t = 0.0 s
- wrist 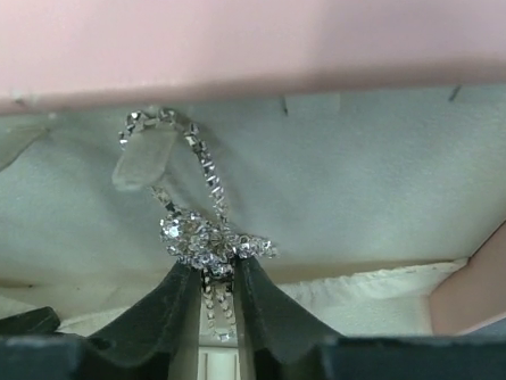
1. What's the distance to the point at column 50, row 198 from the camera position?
Approx. 0.111 m.
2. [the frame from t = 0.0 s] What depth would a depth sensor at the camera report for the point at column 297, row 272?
Approx. 0.157 m.
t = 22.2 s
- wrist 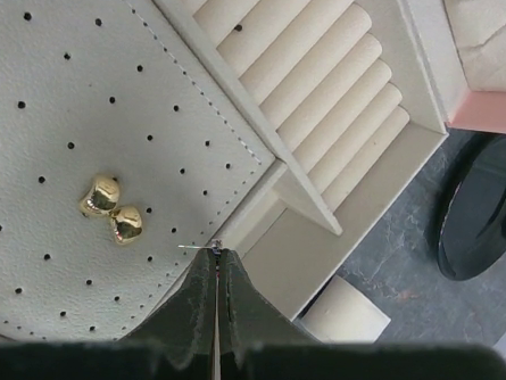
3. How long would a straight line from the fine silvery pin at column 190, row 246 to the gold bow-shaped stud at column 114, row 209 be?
Approx. 0.032 m.
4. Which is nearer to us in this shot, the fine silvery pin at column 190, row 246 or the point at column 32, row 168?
The point at column 32, row 168.
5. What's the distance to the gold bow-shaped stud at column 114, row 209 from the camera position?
Approx. 0.128 m.
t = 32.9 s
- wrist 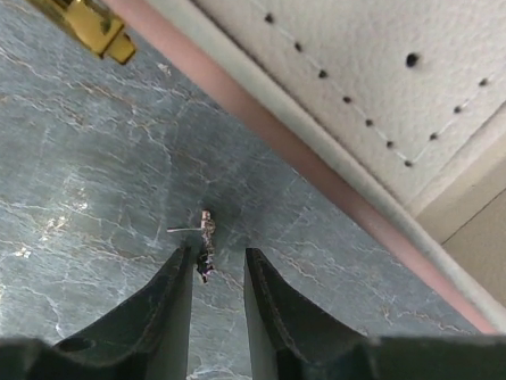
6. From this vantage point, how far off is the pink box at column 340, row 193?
Approx. 0.058 m.
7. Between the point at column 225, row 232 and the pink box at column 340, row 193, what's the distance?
Approx. 0.097 m.
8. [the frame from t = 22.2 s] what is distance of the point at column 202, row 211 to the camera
Approx. 0.147 m.
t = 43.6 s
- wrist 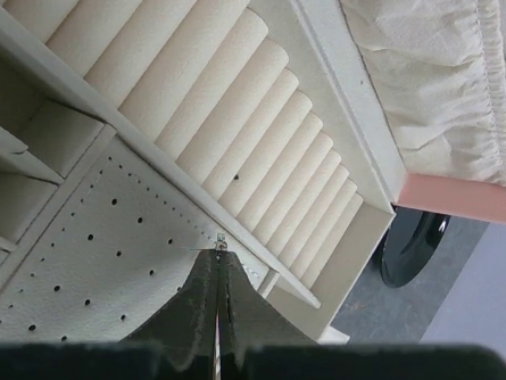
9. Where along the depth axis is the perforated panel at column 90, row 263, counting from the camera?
Approx. 0.123 m.
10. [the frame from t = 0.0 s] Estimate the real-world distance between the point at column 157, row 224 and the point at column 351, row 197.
Approx. 0.053 m.
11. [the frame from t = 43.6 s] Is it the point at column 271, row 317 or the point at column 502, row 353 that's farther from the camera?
The point at column 502, row 353.
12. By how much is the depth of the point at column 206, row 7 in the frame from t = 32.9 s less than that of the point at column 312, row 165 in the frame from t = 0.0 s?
0.052 m.
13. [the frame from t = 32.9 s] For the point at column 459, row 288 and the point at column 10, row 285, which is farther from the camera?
The point at column 10, row 285.
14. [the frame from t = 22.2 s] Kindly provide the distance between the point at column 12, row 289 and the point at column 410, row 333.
Approx. 0.414 m.
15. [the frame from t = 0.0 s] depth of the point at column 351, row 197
Approx. 0.109 m.
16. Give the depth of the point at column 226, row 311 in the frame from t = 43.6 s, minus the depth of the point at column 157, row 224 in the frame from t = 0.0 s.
-0.031 m.
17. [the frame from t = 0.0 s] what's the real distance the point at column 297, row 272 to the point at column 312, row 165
Approx. 0.070 m.
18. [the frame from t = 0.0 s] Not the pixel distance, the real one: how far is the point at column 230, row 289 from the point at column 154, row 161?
Approx. 0.067 m.
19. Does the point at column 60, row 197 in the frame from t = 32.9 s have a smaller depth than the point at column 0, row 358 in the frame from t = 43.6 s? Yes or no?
No.
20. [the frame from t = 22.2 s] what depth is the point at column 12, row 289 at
Approx. 0.117 m.
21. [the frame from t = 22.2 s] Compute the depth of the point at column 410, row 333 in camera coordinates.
Approx. 0.447 m.
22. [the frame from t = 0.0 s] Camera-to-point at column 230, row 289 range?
Approx. 0.137 m.
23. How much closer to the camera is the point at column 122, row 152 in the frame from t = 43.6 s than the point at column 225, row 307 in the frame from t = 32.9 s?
0.043 m.
